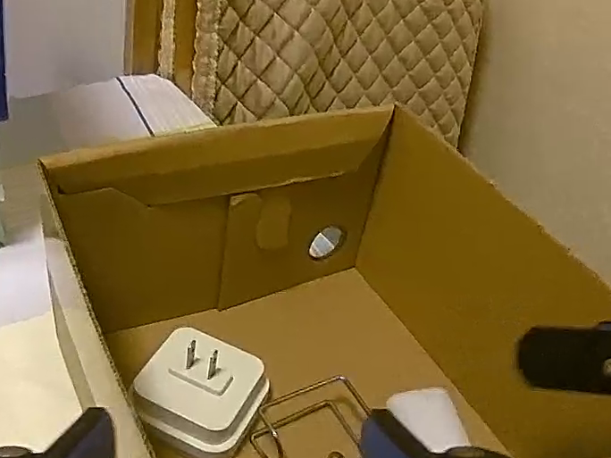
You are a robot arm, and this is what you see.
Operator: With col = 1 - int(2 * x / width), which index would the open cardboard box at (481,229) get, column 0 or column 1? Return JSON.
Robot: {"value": "column 0"}
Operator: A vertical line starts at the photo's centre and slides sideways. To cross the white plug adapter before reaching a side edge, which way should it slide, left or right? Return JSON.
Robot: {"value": "left"}
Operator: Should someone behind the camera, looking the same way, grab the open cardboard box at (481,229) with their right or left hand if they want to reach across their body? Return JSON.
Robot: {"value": "left"}
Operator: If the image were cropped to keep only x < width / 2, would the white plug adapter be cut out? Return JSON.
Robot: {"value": "no"}
